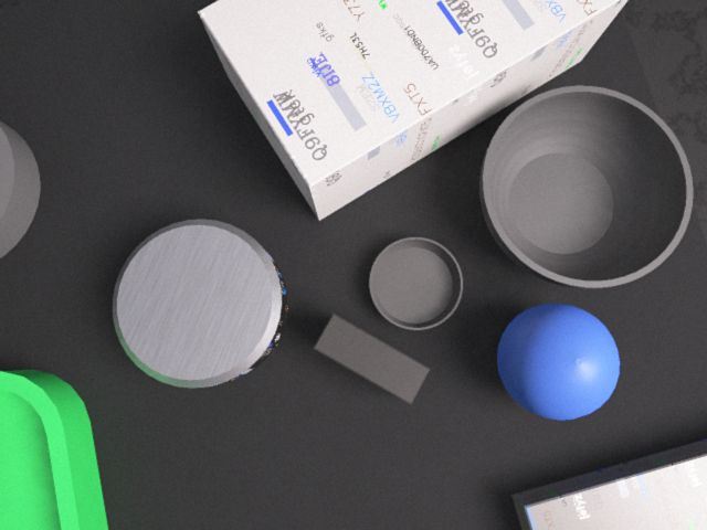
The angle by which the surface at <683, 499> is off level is 0 deg.
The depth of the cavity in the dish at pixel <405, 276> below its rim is 9 millimeters.
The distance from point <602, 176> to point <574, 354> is 122 millimeters.
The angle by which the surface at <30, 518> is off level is 0 deg.
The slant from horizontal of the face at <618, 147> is 49 deg.
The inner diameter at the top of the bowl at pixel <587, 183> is 99 millimeters.
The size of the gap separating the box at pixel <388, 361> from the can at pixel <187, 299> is 20 millimeters.
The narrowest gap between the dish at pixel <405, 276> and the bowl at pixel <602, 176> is 23 millimeters.
